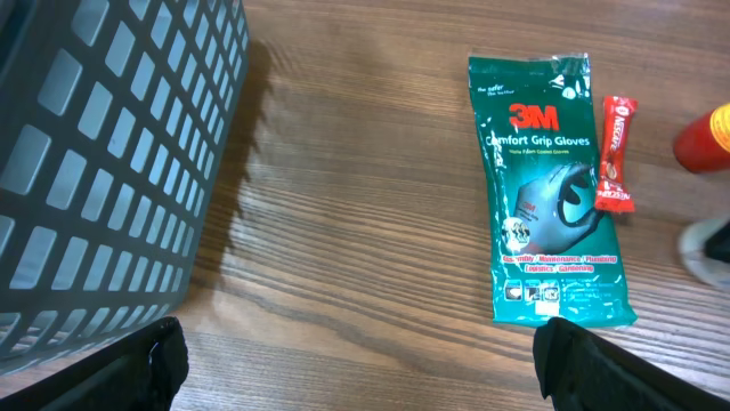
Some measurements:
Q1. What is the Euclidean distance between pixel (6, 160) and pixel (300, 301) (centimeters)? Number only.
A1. 25.5

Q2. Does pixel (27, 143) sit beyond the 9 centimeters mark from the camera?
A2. yes

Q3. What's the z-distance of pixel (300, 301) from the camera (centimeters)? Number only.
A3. 35.8

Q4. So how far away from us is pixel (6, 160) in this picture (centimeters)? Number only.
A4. 14.0

